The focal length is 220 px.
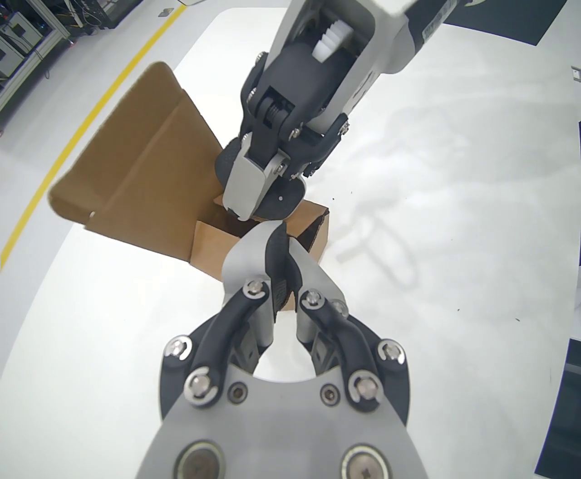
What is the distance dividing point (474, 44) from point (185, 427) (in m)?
0.499

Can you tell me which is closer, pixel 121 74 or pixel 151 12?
pixel 121 74

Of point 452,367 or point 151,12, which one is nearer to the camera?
point 452,367

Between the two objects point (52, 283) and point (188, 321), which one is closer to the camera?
point (188, 321)

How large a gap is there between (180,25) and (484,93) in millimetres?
2300

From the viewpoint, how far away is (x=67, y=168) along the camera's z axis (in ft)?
4.355

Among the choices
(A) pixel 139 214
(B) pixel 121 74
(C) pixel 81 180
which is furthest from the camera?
(B) pixel 121 74

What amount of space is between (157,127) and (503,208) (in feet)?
0.998

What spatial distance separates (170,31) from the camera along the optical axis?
1.580 metres

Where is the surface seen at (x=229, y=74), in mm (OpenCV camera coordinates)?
(-87, -271, 337)

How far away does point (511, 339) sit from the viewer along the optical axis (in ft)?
0.577

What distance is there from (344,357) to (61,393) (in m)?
0.372

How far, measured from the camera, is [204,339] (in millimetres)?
69

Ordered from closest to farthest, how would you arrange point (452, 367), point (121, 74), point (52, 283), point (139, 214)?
point (139, 214)
point (452, 367)
point (52, 283)
point (121, 74)

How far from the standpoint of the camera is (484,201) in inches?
8.42

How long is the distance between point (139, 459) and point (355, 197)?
14.16 inches

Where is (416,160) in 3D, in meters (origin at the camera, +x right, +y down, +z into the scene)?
(0.151, -0.093, 0.240)

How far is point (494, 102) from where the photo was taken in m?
0.243

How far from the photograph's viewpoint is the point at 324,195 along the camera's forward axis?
0.816 feet

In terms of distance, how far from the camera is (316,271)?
0.102 metres

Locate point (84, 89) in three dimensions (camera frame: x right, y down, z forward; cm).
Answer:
(-157.3, -121.0, 156.0)

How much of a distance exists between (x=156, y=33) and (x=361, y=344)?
2.550 metres

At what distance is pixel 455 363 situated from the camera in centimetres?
17.9
